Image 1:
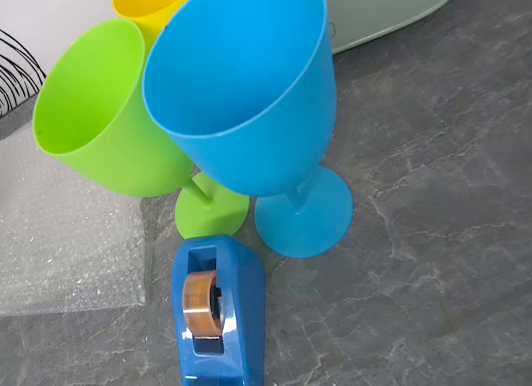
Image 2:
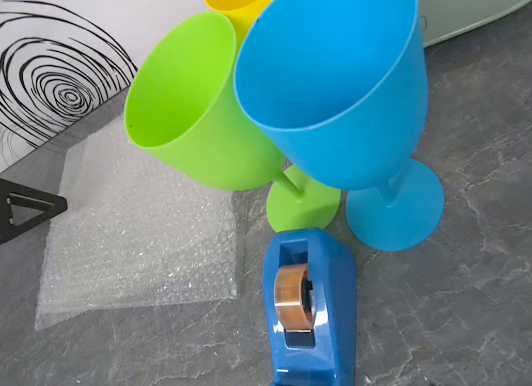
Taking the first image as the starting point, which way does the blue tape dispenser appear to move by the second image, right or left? Right.
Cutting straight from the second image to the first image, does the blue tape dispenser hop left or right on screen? Left.
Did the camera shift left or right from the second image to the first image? Right.
